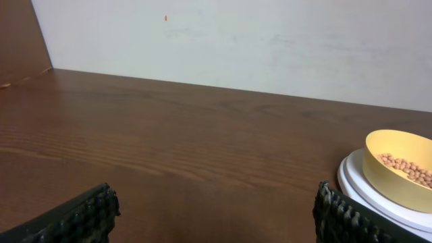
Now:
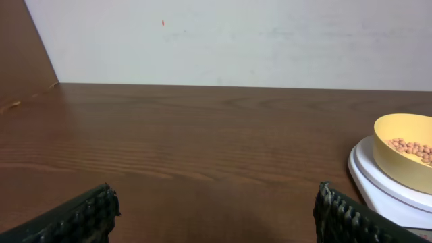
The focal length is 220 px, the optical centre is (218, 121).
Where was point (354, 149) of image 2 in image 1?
[344, 161]
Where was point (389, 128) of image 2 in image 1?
[379, 143]
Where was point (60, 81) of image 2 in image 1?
[54, 66]
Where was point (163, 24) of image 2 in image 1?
[165, 20]
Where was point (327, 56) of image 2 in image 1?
[325, 67]
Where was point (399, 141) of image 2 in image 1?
[387, 156]
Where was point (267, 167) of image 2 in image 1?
[259, 171]
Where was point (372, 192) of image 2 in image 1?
hidden
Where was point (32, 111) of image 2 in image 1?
[22, 95]
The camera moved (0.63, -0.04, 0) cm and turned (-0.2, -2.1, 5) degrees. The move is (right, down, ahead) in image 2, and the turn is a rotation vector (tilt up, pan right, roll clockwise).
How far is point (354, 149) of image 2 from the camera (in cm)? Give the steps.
In image 1: (344, 161)
Lens distortion: small
With the camera's turn undone = (344, 161) rotated by (0.2, 2.1, -5) degrees = (358, 149)
Shift in x = 358 - 354 = 4 px, too small to triangulate
Depth ≈ 33.3 cm
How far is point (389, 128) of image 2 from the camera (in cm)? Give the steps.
In image 1: (379, 143)
Lens distortion: small
With the camera's turn undone = (379, 143) rotated by (0.2, 2.1, -5) degrees = (393, 128)
Shift in x = 393 - 389 = 4 px, too small to triangulate
Depth ≈ 30.7 cm
